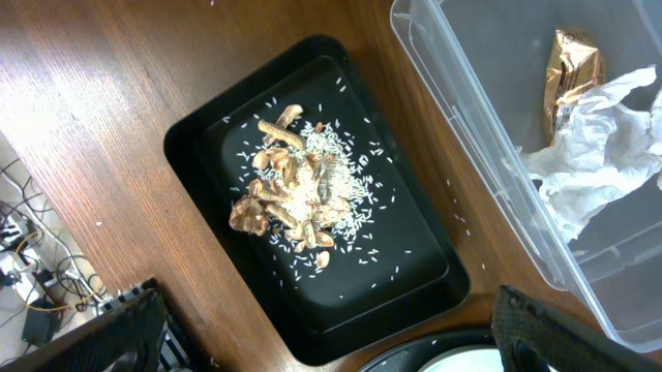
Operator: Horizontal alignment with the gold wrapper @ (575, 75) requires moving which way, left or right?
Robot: right
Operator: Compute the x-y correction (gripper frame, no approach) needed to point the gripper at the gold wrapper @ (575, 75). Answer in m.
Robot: 0.20 right / 0.03 up
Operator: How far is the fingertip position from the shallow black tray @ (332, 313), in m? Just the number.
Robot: 0.29
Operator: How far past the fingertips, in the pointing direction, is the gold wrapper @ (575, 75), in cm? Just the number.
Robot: 21
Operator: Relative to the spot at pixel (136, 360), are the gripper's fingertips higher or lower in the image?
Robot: higher
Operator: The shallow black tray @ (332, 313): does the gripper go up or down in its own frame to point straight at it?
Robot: down
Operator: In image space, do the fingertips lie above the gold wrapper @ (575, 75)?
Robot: no
